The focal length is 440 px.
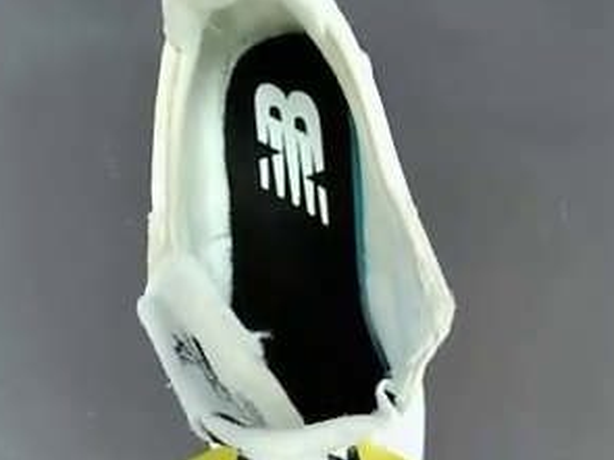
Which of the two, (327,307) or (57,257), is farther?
(57,257)

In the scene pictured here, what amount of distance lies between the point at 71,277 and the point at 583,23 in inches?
13.57

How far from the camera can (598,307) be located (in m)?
0.22

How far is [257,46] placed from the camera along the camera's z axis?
16.5 cm

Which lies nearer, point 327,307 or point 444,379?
point 327,307

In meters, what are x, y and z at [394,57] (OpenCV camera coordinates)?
(0.046, -0.092, 0.218)

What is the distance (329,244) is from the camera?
181mm

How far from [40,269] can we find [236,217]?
0.14 m

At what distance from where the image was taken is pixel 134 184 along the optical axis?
0.22 m

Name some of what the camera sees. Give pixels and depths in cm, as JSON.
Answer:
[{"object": "white shoe", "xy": [294, 244], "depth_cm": 18.4}]

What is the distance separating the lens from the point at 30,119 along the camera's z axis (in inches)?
8.83

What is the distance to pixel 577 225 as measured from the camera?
21.7cm

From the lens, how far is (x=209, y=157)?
178 mm

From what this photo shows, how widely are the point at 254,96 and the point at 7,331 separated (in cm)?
21.2

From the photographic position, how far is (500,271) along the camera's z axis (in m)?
0.22

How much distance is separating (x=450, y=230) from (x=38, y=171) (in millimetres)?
235

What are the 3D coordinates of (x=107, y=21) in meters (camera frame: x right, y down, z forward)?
(-0.116, -0.126, 0.221)
